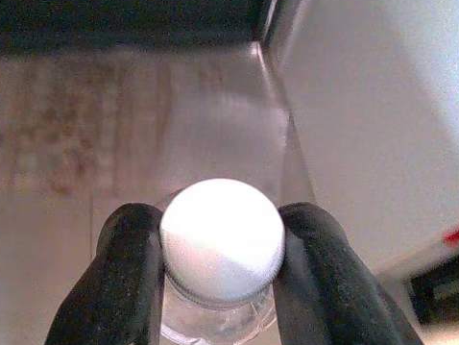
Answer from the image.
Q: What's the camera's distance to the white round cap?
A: about 8.2 centimetres
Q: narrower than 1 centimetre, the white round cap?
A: no
